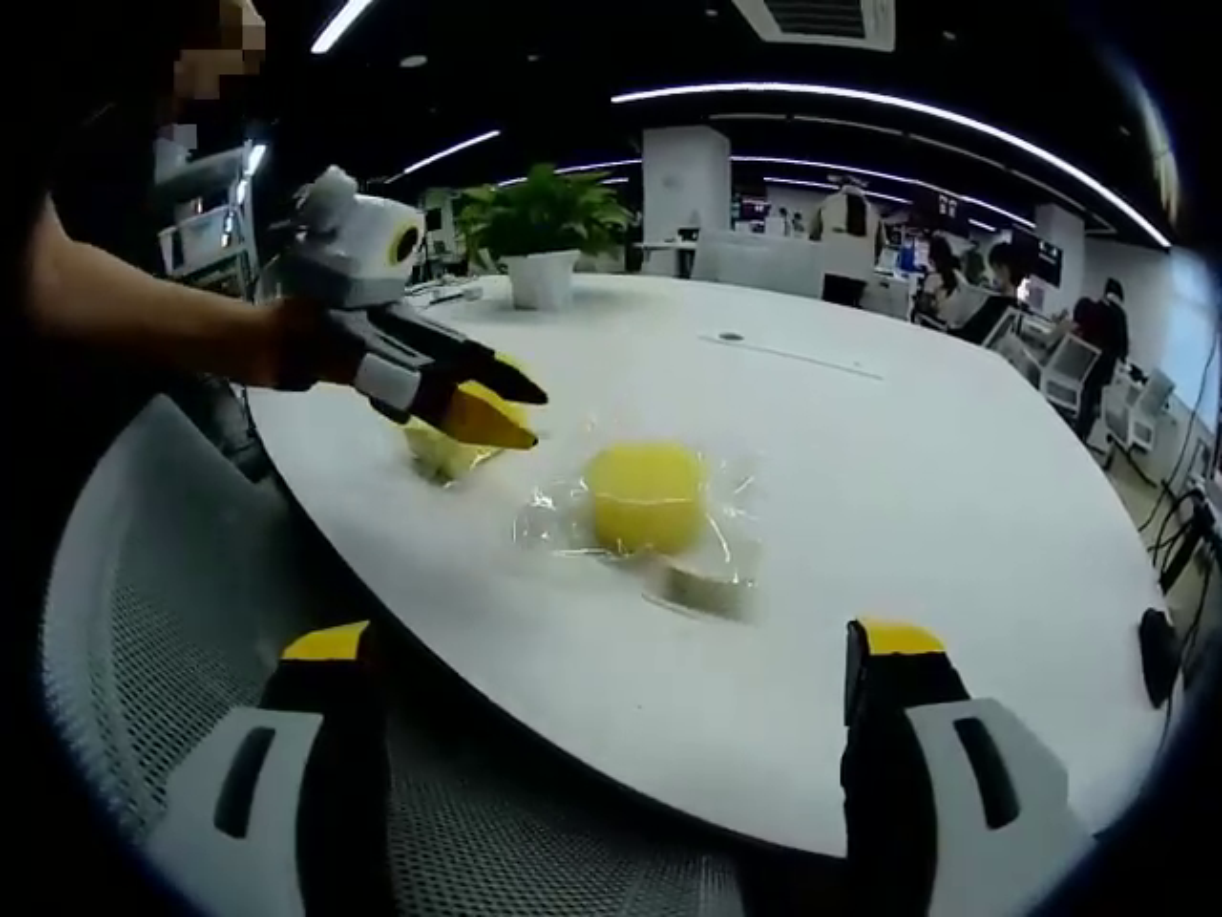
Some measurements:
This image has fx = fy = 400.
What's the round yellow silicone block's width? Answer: roughly 6.7 centimetres
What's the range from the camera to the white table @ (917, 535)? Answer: roughly 22.9 centimetres
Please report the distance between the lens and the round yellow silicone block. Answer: roughly 23.1 centimetres
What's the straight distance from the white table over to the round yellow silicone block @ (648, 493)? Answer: roughly 20.6 centimetres
